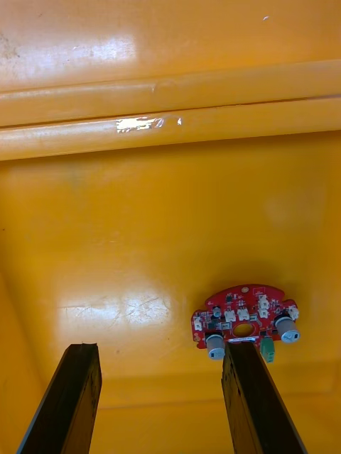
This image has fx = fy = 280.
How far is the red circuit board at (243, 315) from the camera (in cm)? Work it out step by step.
Real size: about 7.7 cm
Endpoints: (191, 317), (280, 314)
Size in pixels = sqrt((280 - 191)^2 + (317 - 314)^2) = 89 px
Depth = focal length * real size / size in pixels = 280 * 7.7 / 89 = 24.2 cm
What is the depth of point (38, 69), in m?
0.181
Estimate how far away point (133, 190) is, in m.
0.209
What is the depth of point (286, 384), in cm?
28.2
